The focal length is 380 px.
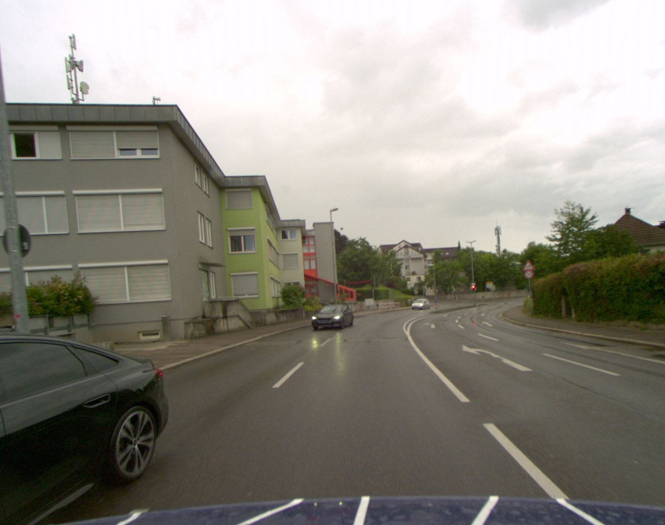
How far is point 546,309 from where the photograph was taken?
75.6ft

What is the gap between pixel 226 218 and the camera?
93.1ft

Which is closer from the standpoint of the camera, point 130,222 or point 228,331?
point 130,222

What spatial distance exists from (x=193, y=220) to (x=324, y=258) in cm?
3082

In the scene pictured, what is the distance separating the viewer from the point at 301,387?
7.52 metres

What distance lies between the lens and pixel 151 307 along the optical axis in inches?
701

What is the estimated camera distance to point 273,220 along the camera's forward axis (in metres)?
39.3

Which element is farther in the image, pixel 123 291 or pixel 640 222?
pixel 640 222

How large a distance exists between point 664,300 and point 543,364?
6.87 meters

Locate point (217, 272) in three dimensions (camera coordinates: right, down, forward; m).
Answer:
(-7.25, 0.75, 25.26)

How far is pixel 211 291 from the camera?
76.0 feet

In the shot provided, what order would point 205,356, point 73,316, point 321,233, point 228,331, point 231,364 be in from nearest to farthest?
1. point 231,364
2. point 205,356
3. point 73,316
4. point 228,331
5. point 321,233

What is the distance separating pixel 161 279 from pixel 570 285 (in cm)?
1968

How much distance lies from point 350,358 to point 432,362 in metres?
2.54

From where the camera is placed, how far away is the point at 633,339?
11628mm

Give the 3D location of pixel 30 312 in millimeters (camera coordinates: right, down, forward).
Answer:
(-10220, 1799, 13856)

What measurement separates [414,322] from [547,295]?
30.5 feet

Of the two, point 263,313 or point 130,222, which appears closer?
point 130,222

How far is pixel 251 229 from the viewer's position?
28310 millimetres

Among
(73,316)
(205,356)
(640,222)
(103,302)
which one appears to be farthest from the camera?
(640,222)

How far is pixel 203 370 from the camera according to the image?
1028 cm

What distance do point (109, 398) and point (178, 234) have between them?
1615 cm

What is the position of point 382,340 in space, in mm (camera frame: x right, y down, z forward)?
(2226, 3432, 16186)
